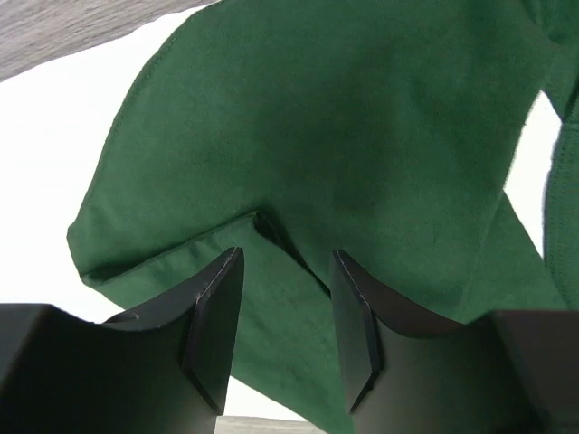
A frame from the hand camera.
<question>Estimate the distance that separates pixel column 511, row 105 and the dark green sleeve at column 362, row 118.</question>
<answer>2.2 in.</answer>
<question>For this photo, is pixel column 435, row 231 or pixel column 511, row 105 closer to the camera?</question>
<answer>Pixel column 511, row 105.</answer>
<question>Camera distance of the dark green sleeve at column 362, row 118?</question>
<answer>5.8 in.</answer>
<question>is pixel column 360, row 344 nearer to camera compared to pixel column 411, row 159
True or false?</question>
<answer>True.</answer>
<question>Between pixel column 335, row 93 and pixel column 305, row 81, how far is it?</question>
<answer>0.5 in.</answer>
<question>So how far away from us is pixel column 335, row 93 in this picture?</question>
<answer>5.7 in.</answer>
<question>How far into the scene is pixel column 305, row 81, counting from the camera?</question>
<answer>5.7 in.</answer>
<question>Taking 6.8 in as the threshold, is pixel column 389, row 33 beyond it from the camera? True or false?</question>
<answer>False.</answer>
